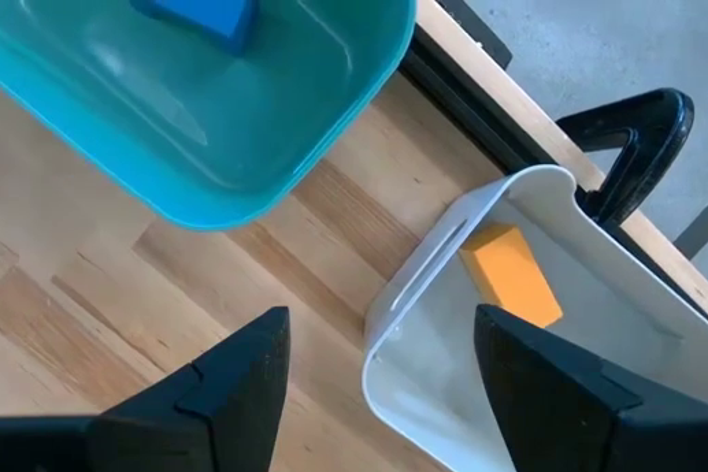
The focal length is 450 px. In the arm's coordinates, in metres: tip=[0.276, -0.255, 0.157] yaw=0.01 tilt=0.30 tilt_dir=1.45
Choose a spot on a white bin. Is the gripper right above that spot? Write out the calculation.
White bin: at (630, 322)
Spot straight below the gripper: (352, 260)
Offset right in the picture ≈ 0.184 m
Offset up in the picture ≈ -0.042 m
Picture right, in the arm's axes = (cos(yaw), sin(yaw)) = (cos(0.01), sin(0.01)) = (1.000, 0.010)
Picture up, in the arm's axes = (-sin(yaw), cos(yaw)) = (-0.010, 1.000)
Move = offset right × picture right + offset up × picture up = 0.184 × (1.000, 0.010) + (-0.042) × (-0.010, 1.000) = (0.184, -0.040) m
Target = tip + move = (0.276, -0.255) + (0.184, -0.040) = (0.460, -0.295) m
Distance to move = √(0.184² + (-0.040)²) = 0.188 m
Lined up (within 0.02 m)? 0.188 ≥ 0.02, so no
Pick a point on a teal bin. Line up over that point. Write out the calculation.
Teal bin: at (207, 125)
Spot straight below the gripper: (352, 260)
Offset right in the picture ≈ -0.085 m
Offset up in the picture ≈ 0.080 m
Picture right, in the arm's axes = (cos(yaw), sin(yaw)) = (cos(0.01), sin(0.01)) = (1.000, 0.010)
Picture up, in the arm's axes = (-sin(yaw), cos(yaw)) = (-0.010, 1.000)
Move = offset right × picture right + offset up × picture up = -0.085 × (1.000, 0.010) + 0.080 × (-0.010, 1.000) = (-0.086, 0.079) m
Target = tip + move = (0.276, -0.255) + (-0.086, 0.079) = (0.190, -0.176) m
Distance to move = √((-0.086)² + 0.079²) = 0.117 m
Already lined up (within 0.02 m)? 0.117 ≥ 0.02, so no
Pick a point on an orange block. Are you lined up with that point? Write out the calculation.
Orange block: at (503, 267)
Spot straight below the gripper: (352, 260)
Offset right in the picture ≈ 0.083 m
Offset up in the picture ≈ -0.001 m
Picture right, in the arm's axes = (cos(yaw), sin(yaw)) = (cos(0.01), sin(0.01)) = (1.000, 0.010)
Picture up, in the arm's axes = (-sin(yaw), cos(yaw)) = (-0.010, 1.000)
Move = offset right × picture right + offset up × picture up = 0.083 × (1.000, 0.010) + (-0.001) × (-0.010, 1.000) = (0.083, 0.000) m
Target = tip + move = (0.276, -0.255) + (0.083, 0.000) = (0.359, -0.255) m
Distance to move = √(0.083² + 0.000²) = 0.083 m
Lined up (within 0.02 m)? 0.083 ≥ 0.02, so no
